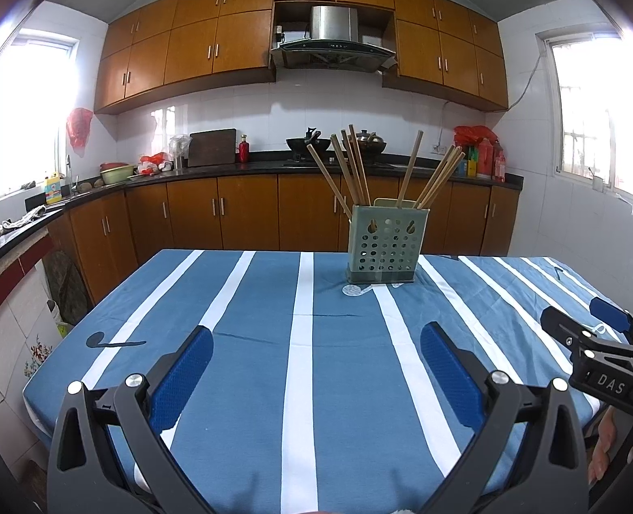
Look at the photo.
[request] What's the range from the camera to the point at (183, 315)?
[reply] Maybe 0.33 m.
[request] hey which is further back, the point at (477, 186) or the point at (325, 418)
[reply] The point at (477, 186) is deeper.
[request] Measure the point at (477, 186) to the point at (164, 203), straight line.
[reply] Just about 2.21 m.
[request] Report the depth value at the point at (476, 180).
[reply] Approximately 1.50 m.
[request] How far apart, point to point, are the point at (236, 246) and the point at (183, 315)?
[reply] About 1.31 m.
